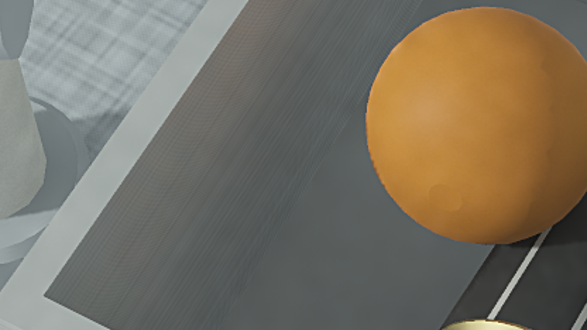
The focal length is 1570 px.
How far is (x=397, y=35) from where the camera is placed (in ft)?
2.139

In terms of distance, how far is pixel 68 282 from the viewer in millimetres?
427

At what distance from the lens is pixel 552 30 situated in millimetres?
460

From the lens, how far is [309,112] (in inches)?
22.71

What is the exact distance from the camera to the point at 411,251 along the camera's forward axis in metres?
0.607

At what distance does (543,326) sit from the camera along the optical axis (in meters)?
0.448
